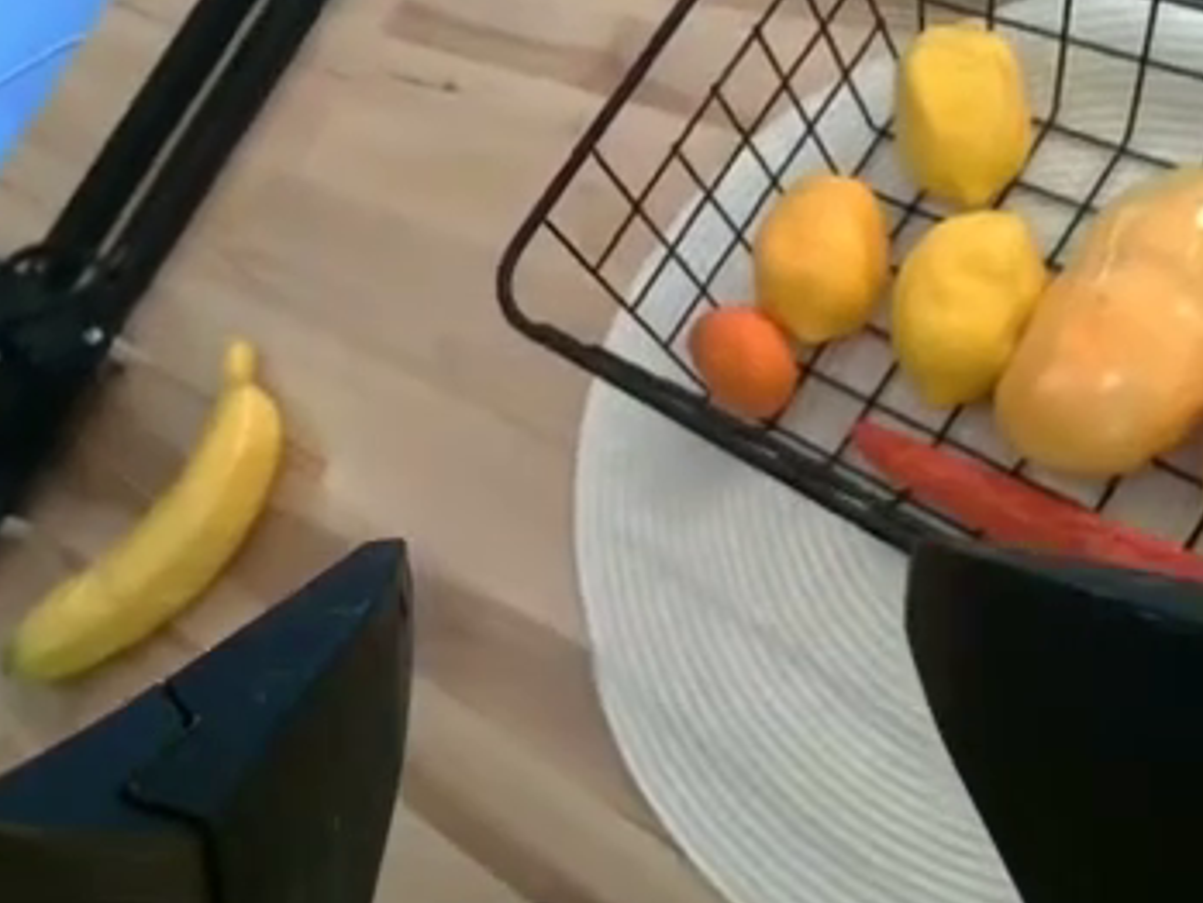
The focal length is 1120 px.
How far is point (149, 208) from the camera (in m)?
0.607
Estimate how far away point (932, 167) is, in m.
0.408
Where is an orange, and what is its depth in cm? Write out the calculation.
Location: (742, 353)
Edge pixels: (719, 308), (773, 416)
Span in pixels = √((773 − 719)² + (416 − 308)²) = 121 px
Actual span ≈ 4.4 cm
Depth = focal length × actual span ÷ span in pixels = 1120 × 4.4 ÷ 121 = 40.7 cm
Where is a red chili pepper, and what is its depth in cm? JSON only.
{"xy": [949, 480], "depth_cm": 37.7}
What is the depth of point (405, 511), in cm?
48.3
